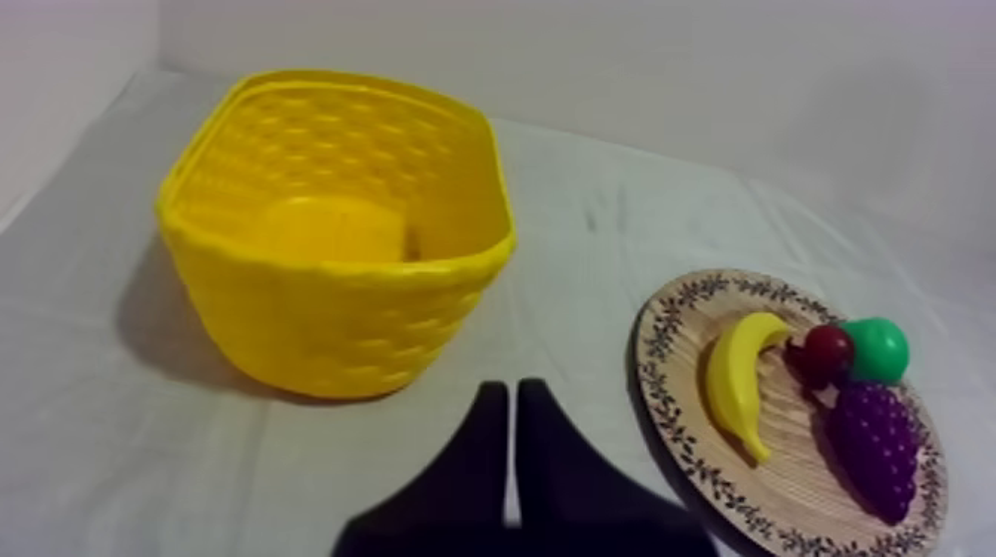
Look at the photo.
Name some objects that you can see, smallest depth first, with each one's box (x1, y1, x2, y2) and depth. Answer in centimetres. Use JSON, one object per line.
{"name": "round wooden plate", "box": [634, 270, 947, 557], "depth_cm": 34.0}
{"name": "purple toy grapes", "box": [827, 382, 917, 524], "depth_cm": 35.1}
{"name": "yellow toy banana", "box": [706, 313, 788, 464], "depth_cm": 36.6}
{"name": "green ball", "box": [840, 317, 910, 385], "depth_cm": 41.3}
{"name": "red toy cherry", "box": [796, 324, 855, 390], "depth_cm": 41.9}
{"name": "yellow basket", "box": [157, 71, 514, 398], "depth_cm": 43.7}

